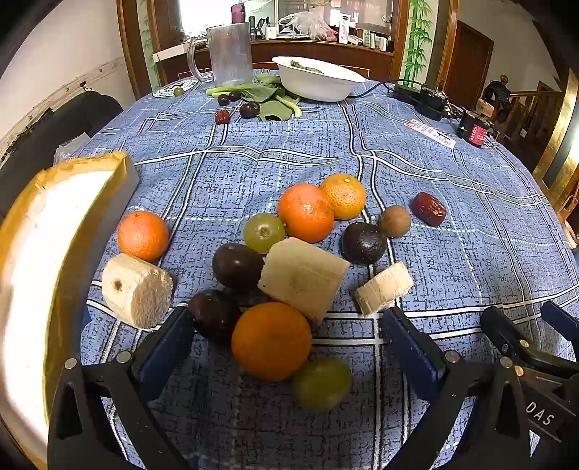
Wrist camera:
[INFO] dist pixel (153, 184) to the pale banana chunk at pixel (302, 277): 16.9 cm.
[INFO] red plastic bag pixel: No red plastic bag in this image.
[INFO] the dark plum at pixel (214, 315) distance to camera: 9.2 cm.
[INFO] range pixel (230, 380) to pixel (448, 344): 12.3 cm.
